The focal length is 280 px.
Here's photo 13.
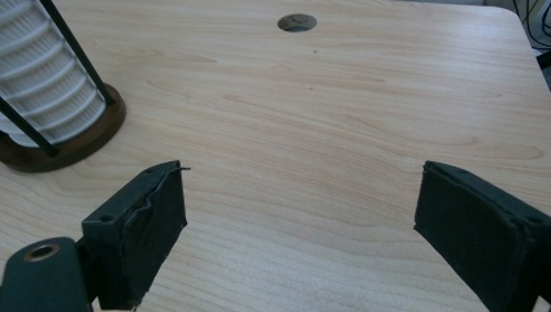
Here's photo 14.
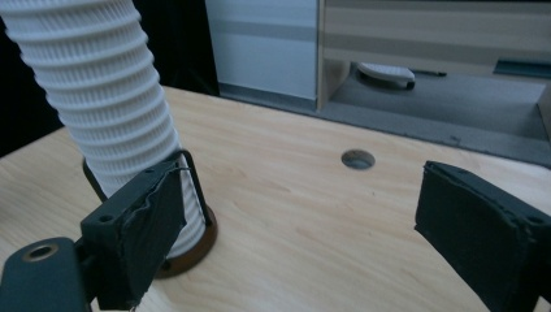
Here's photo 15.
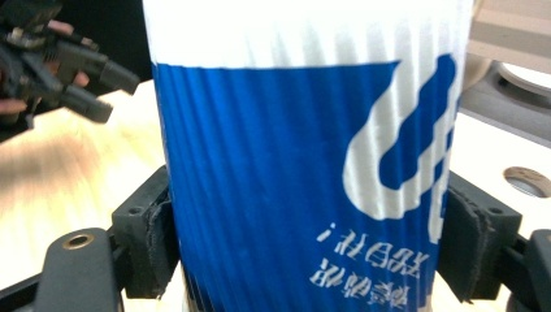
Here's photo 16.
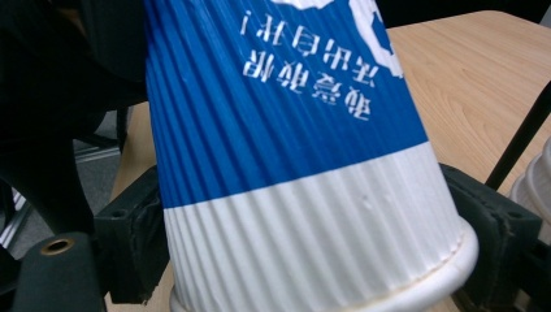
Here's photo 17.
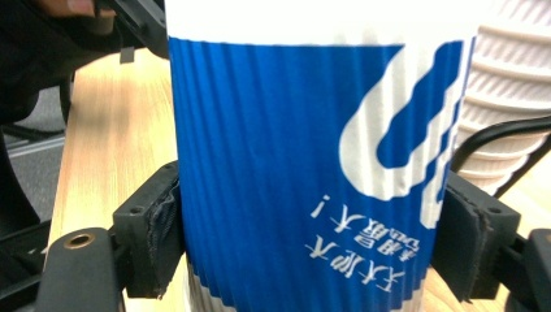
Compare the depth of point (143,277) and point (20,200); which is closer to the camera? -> point (143,277)
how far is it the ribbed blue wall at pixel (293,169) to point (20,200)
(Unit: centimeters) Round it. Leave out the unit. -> 53
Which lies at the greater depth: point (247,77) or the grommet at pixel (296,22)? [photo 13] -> grommet at pixel (296,22)
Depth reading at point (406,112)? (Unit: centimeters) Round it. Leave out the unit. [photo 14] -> 166
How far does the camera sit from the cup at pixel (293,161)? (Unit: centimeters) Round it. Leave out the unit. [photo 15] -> 5
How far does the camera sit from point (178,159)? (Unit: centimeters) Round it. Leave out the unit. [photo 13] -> 22
